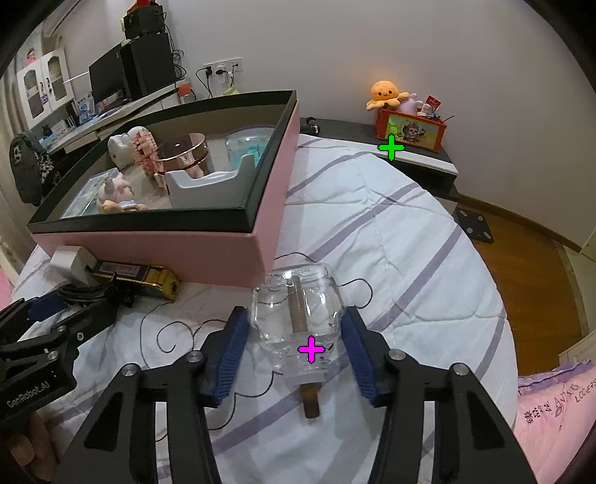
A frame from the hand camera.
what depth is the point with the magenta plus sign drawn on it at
9.8 cm
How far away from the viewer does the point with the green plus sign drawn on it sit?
87.2 cm
